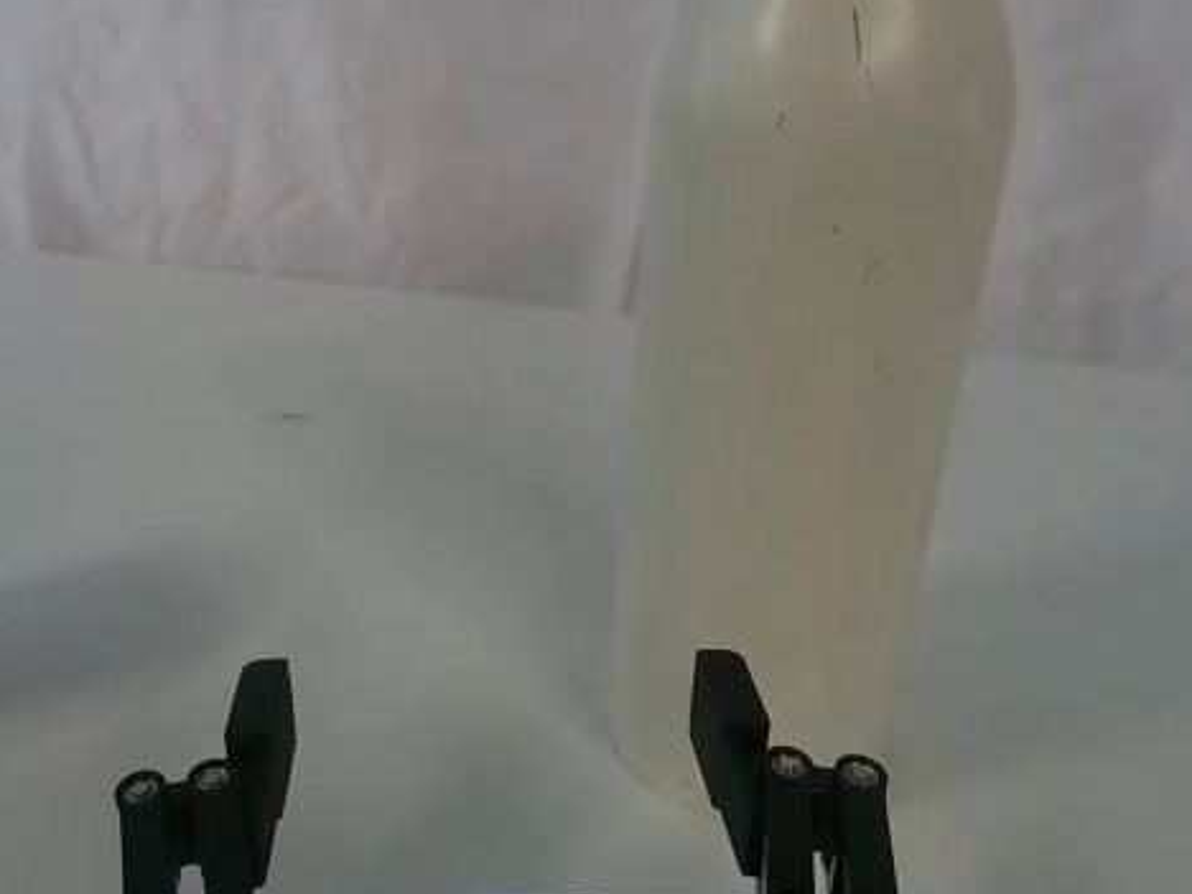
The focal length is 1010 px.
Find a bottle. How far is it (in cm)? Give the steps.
Pixel: (829, 166)
Endpoints: (646, 236), (976, 296)
Apparent size = sqrt((976 - 646)^2 + (296 - 236)^2) = 335 px
Real size: about 6.2 cm
Distance = focal length * real size / apparent size = 1010 * 6.2 / 335 = 18.7 cm
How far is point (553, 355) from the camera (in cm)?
48.7
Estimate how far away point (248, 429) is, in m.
0.420
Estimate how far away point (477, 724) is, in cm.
26.0
